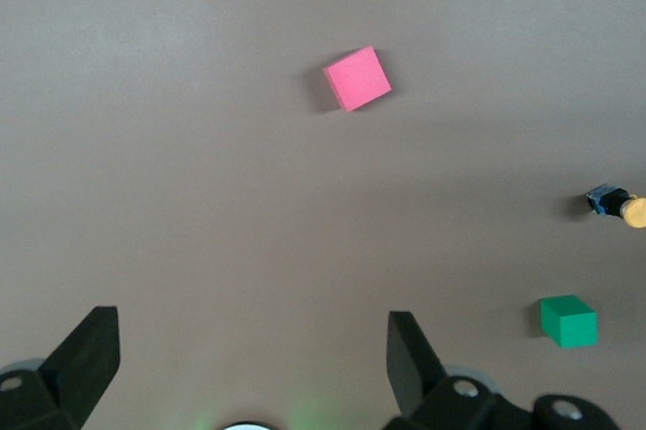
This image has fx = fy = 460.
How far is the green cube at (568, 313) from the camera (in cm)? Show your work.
True span ~ 7.1 cm
Opposite edges: (567, 295), (570, 347)
Span in the image = sqrt((570 - 567)**2 + (347 - 295)**2) = 52 px
Depth = focal length * true span / span in the image = 460 * 7.1 / 52 = 62.8 cm
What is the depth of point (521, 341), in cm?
68.1
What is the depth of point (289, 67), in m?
0.608
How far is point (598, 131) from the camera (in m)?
0.618
